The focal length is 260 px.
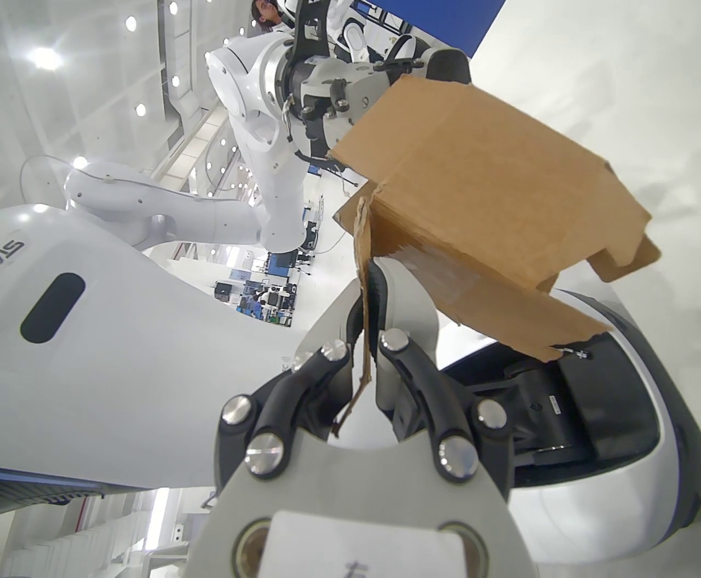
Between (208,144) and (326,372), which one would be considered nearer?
(326,372)

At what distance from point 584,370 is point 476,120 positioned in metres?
0.640

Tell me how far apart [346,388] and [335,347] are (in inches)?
0.55

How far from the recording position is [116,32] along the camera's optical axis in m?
3.188

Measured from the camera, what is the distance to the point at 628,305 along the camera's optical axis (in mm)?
221

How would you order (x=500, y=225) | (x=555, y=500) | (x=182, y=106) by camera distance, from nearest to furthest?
(x=500, y=225) → (x=555, y=500) → (x=182, y=106)

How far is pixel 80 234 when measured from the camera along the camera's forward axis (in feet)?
0.785

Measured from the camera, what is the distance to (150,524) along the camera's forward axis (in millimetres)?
4083

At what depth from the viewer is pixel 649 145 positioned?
0.224m

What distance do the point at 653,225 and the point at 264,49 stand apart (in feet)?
1.264

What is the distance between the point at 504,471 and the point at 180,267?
6.872 metres

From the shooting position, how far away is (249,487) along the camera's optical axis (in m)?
0.053

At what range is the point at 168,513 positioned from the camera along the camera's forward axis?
427.4cm

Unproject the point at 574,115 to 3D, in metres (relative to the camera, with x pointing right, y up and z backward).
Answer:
(0.255, 0.191, -0.299)

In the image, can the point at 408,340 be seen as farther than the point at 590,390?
No

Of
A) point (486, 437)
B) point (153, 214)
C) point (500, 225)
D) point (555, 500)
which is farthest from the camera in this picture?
point (555, 500)

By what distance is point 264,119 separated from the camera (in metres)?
0.310

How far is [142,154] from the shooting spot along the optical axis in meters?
4.357

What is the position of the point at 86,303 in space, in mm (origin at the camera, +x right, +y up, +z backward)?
(-241, -23, -217)

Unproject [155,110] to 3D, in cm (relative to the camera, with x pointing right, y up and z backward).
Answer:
(-352.4, 291.1, -431.0)

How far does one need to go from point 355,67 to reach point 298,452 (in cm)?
26.4

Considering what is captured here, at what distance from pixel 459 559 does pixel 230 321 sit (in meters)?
0.344

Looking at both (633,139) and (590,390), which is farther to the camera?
(590,390)
